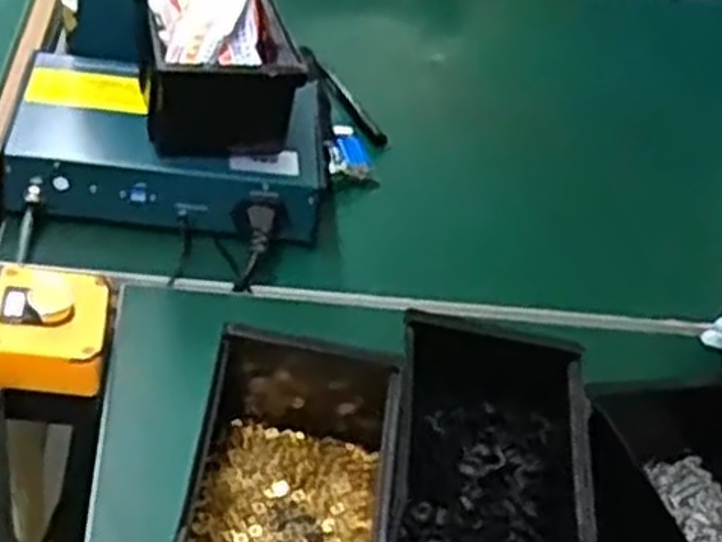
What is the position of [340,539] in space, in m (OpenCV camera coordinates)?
(-0.011, 0.147, 0.573)

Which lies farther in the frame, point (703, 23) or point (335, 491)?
point (703, 23)

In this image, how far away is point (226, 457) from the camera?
0.60 m

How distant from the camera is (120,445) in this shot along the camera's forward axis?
60.8cm

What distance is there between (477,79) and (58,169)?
1.541 ft

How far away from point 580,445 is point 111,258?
35.5cm

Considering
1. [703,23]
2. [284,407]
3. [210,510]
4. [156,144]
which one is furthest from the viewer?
[703,23]

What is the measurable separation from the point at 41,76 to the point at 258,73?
0.631ft

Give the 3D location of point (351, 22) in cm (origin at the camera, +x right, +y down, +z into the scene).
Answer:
(-1.2, -27.0, 115.8)

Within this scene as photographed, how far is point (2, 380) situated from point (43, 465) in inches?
11.23

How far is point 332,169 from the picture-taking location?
835mm

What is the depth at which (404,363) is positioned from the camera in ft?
1.92

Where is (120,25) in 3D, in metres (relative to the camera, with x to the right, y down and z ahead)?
(-0.200, -0.205, 0.861)

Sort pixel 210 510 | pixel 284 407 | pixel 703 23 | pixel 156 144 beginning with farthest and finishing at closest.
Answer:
pixel 703 23 > pixel 156 144 > pixel 284 407 > pixel 210 510

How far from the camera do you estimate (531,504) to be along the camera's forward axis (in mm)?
607

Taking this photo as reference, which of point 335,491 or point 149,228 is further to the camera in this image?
point 149,228

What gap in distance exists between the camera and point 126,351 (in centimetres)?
65.7

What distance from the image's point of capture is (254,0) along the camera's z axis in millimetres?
791

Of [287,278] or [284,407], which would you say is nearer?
[284,407]

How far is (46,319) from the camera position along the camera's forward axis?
613mm

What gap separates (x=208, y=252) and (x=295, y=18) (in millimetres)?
491

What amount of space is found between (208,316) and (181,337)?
0.03 meters

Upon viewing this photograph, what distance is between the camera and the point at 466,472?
611mm
